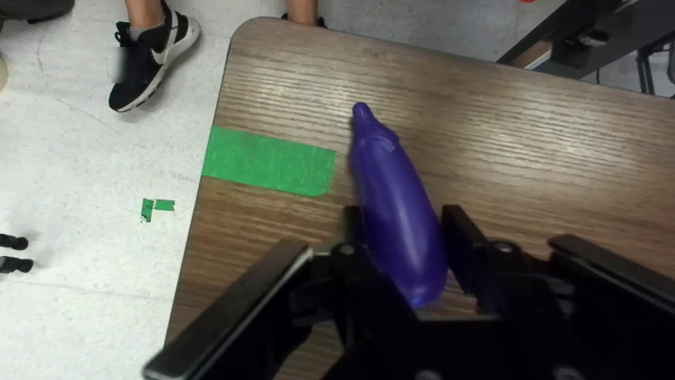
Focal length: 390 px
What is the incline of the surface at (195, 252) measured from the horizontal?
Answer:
~0 deg.
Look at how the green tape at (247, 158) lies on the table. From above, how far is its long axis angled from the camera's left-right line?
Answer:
~11 deg.
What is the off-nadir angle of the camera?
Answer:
~2 deg.
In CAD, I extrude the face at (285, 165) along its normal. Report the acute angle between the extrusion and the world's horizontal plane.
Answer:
~89 deg.
